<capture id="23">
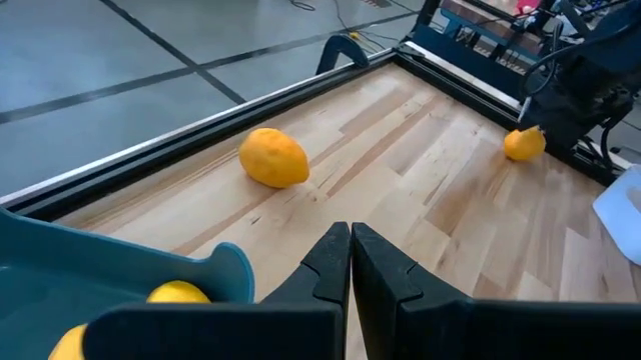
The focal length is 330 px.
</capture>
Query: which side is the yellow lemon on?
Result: left
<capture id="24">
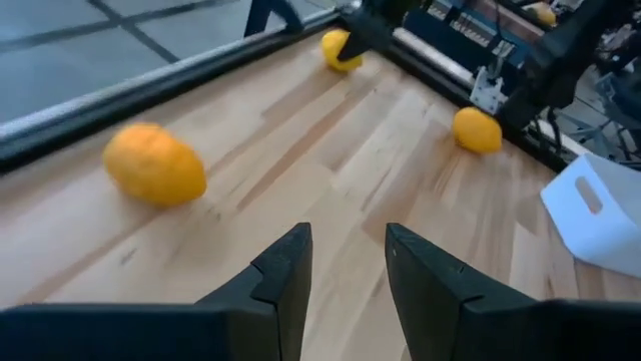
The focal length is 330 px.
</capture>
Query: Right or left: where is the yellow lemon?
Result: right
